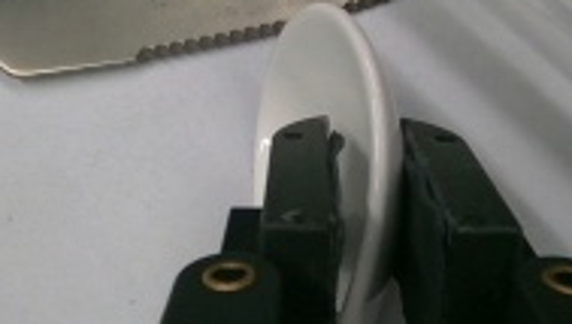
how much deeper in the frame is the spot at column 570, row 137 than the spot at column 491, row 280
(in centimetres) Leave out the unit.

4.9

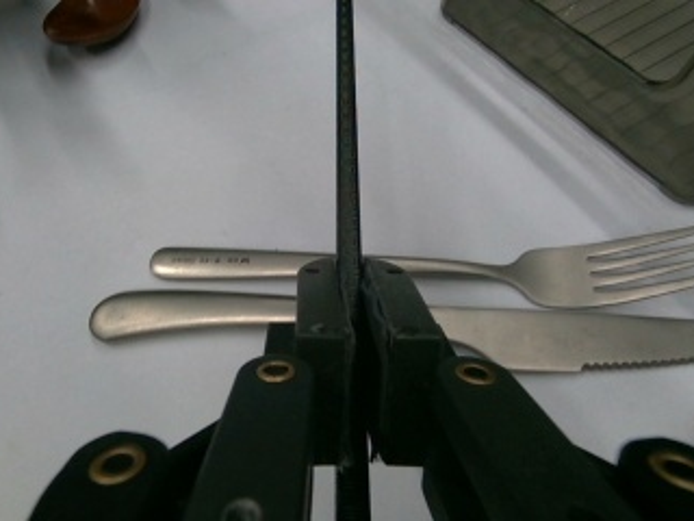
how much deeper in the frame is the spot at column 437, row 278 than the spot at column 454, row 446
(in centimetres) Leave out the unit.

10.7

